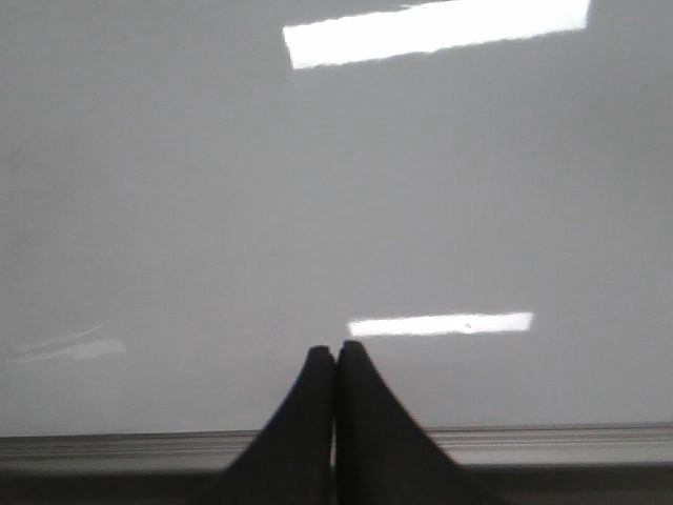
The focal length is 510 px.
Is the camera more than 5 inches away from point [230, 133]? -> yes
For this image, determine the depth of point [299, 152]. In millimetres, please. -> 285 millimetres
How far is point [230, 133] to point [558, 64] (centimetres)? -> 18 centimetres
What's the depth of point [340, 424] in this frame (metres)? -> 0.09 metres
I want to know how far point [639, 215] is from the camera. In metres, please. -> 0.26 metres
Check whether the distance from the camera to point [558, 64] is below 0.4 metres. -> yes
